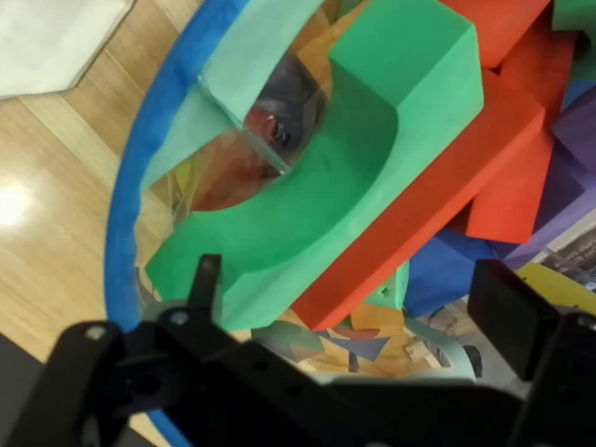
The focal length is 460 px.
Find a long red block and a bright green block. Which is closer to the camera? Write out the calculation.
Long red block: pixel (505, 125), depth: about 20.2 cm
Bright green block: pixel (406, 101), depth: about 15.7 cm
Comparison: 15.7 < 20.2
Closer to the camera: bright green block
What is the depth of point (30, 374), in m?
0.46
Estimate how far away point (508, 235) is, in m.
0.24
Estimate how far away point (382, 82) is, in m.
0.16
